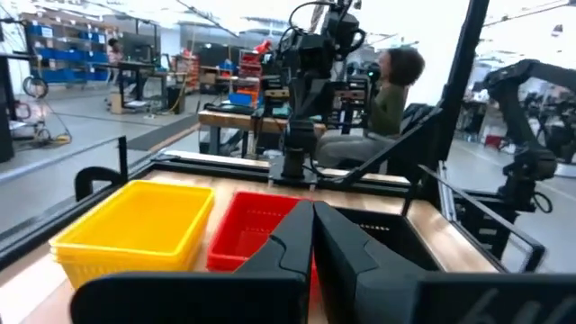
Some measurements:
Is pixel (x=321, y=79) or is pixel (x=151, y=218) the farther one from the camera?

pixel (x=321, y=79)

Of pixel (x=482, y=254) and pixel (x=400, y=252), which sits deeper in the scene?

pixel (x=482, y=254)

Which one's nearer, pixel (x=64, y=171) or pixel (x=472, y=210)?

pixel (x=472, y=210)

